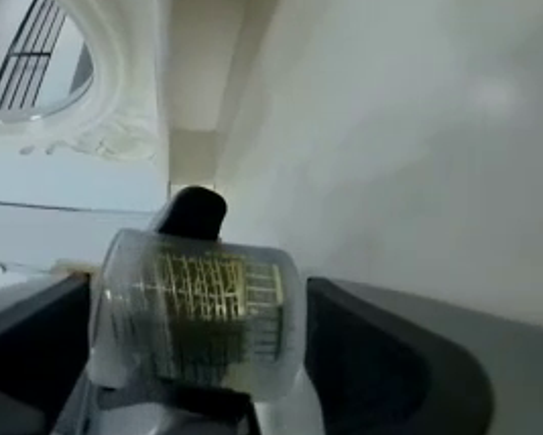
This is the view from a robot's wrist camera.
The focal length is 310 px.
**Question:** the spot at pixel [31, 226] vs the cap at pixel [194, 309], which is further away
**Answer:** The spot at pixel [31, 226].

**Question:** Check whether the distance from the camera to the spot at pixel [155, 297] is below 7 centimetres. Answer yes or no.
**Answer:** No.

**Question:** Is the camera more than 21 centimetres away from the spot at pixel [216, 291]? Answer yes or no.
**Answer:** No.

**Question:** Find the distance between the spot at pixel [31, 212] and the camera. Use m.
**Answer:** 1.091 metres.

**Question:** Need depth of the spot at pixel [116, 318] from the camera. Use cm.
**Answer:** 10.2 centimetres.

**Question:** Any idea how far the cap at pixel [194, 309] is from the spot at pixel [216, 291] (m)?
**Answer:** 0.010 metres.

